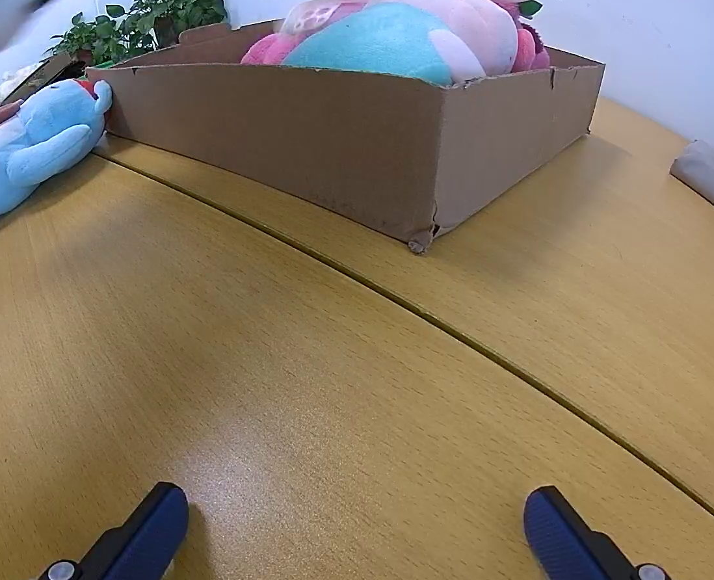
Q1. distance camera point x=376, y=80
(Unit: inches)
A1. 6

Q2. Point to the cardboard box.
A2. x=352, y=141

